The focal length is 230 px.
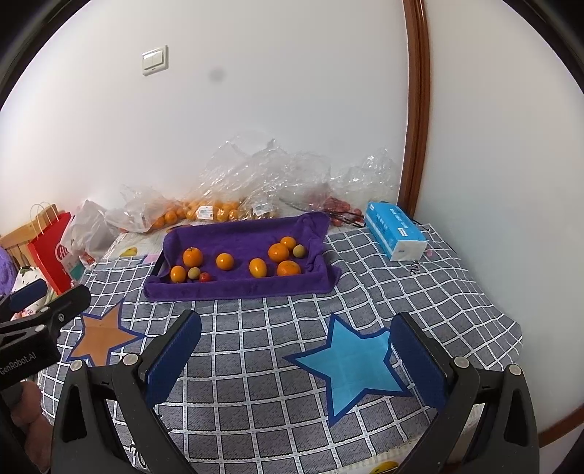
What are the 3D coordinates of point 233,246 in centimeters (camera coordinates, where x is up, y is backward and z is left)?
(0.3, -49.3, 14.2)

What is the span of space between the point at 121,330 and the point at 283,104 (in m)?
0.66

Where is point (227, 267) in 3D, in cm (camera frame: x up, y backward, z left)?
(-3.7, -41.9, 13.3)

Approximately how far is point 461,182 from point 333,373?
0.56m

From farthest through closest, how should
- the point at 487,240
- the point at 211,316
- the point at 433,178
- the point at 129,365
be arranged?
1. the point at 433,178
2. the point at 487,240
3. the point at 211,316
4. the point at 129,365

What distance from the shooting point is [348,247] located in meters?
0.49

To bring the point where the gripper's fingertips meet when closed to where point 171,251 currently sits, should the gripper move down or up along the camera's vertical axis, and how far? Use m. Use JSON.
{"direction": "up", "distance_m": 0.028}

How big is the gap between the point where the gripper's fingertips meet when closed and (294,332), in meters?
0.21

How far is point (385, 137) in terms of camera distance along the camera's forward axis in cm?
62.0

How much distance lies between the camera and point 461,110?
38.5cm

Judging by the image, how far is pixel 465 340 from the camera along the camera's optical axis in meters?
0.26

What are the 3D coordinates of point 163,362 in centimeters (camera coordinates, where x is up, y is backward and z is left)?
(-4.4, -6.6, 5.0)

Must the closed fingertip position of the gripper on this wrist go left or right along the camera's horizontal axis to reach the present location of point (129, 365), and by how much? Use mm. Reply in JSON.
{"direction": "left", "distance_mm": 62}

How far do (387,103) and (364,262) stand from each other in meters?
0.52

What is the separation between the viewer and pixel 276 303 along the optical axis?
36.6cm

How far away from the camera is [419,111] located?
53.0 centimetres

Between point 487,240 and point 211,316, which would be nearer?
point 211,316

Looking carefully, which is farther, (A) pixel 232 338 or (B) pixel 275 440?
(A) pixel 232 338

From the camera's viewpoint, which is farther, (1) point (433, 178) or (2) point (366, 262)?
(1) point (433, 178)

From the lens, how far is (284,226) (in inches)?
20.97

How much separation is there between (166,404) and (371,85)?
858 millimetres

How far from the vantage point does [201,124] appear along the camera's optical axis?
0.54m

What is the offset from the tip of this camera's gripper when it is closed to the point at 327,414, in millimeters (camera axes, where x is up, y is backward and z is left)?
(-163, -85, -36)

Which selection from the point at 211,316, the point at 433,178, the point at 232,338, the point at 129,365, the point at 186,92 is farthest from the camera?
the point at 433,178

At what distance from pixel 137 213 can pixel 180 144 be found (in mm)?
250

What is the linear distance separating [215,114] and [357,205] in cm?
48.8

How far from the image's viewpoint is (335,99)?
54.3 cm
